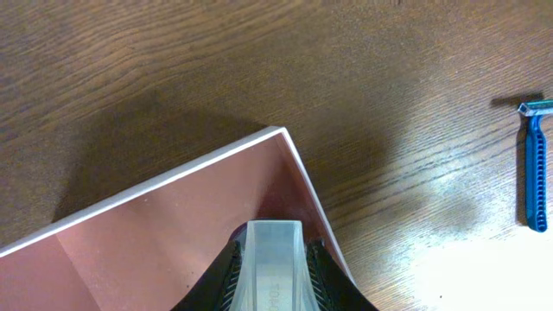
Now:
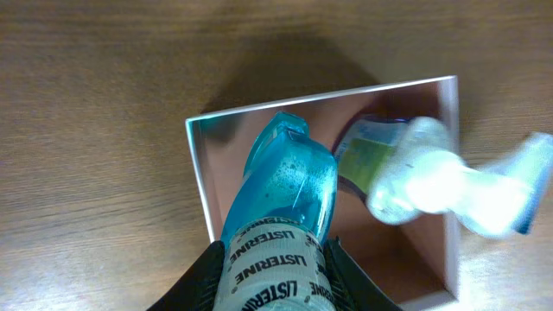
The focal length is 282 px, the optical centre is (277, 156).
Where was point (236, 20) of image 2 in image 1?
[44, 111]
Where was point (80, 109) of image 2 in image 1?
out of view
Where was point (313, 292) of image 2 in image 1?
moved
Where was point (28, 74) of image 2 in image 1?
out of view
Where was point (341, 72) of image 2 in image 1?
[196, 120]
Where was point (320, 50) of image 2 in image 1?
[158, 105]
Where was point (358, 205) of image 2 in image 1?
hidden
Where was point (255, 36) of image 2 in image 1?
[74, 120]
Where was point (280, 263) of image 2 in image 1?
out of view
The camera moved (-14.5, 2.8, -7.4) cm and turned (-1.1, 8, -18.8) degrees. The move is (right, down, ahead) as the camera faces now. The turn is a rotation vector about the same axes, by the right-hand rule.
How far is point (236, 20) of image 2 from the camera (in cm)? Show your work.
Same point in image 1: (44, 111)
Lens distortion: small
Corrected for the turn = (44, 111) rotated by (1.1, -8, 18.8) degrees = (1, 9)
Parallax in x = 1 - 236 = -235 px
Pixels from centre = 1 - 277 = -276 px
Depth = (focal length * move right - pixels from centre * move ahead) / parallax = (282 * (-14.5) - (-276) * (-7.4)) / (-235) = (-4089 - 2042.4) / (-235) = -6131.4 / (-235) = 26.1 cm
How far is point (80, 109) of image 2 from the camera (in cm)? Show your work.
Same point in image 1: out of view, so can't triangulate
Estimated depth ≈ 24.7 cm
